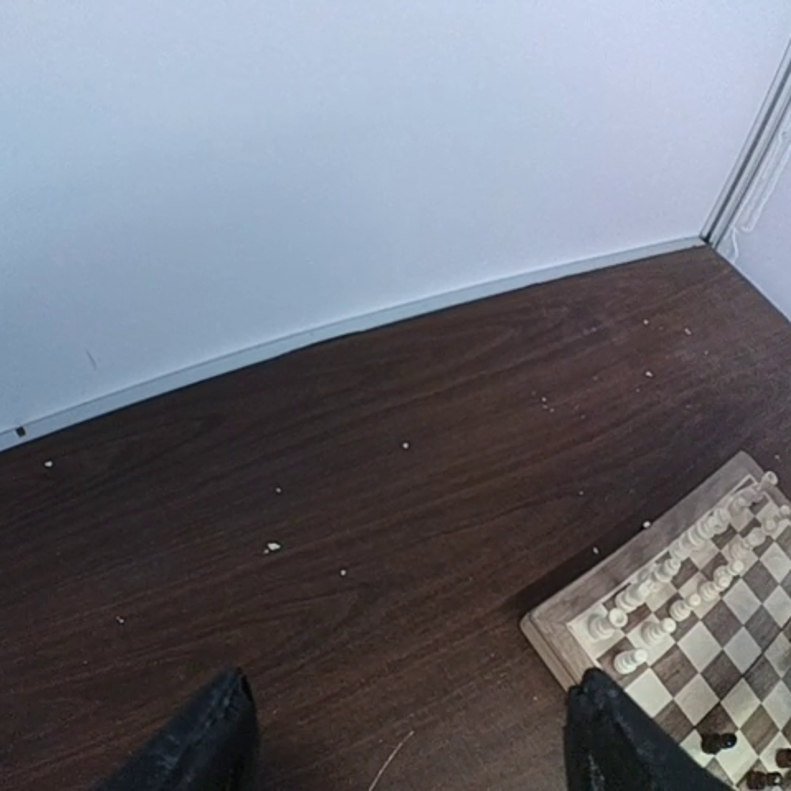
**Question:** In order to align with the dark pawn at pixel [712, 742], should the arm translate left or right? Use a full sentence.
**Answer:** The dark pawn at pixel [712, 742] lies to the gripper's right.

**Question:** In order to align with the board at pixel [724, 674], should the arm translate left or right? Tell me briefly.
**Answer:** The board at pixel [724, 674] lies to the gripper's right.

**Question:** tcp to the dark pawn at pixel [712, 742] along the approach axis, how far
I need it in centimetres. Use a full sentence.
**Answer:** In the gripper's forward direction, the gap from the tips to the dark pawn at pixel [712, 742] measures 11.9 cm.

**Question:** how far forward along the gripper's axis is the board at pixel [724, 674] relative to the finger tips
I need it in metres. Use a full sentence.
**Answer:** The forward distance from the fingertips along the approach axis to the board at pixel [724, 674] is 0.166 m.

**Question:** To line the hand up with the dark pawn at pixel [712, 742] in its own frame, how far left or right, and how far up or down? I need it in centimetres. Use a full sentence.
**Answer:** It's 21.1 cm right and 24.6 cm down in the gripper's frame.

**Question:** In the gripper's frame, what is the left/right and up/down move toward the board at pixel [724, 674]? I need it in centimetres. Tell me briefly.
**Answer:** Move the gripper 23.4 cm right and 23.0 cm down.

